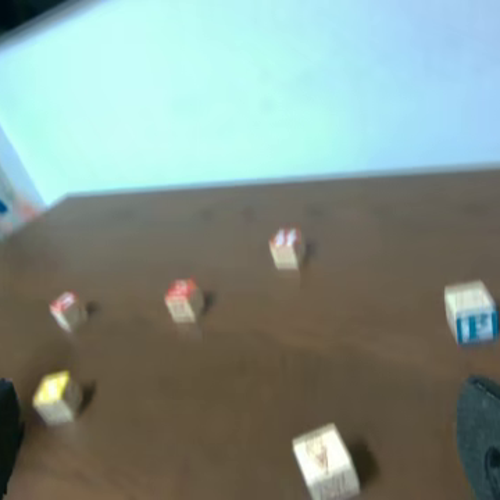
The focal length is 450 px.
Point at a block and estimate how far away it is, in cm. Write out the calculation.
Position in the image: (320, 449)
Opposite edges: (302, 475), (349, 457)
Size in pixels = sqrt((349 - 302)**2 + (475 - 457)**2) = 50 px
Actual size ~ 3.1 cm
Distance from the camera = focal length * actual size / size in pixels = 450 * 3.1 / 50 = 27.9 cm
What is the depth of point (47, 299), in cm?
65.9
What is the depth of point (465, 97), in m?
0.566
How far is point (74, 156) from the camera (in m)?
1.133
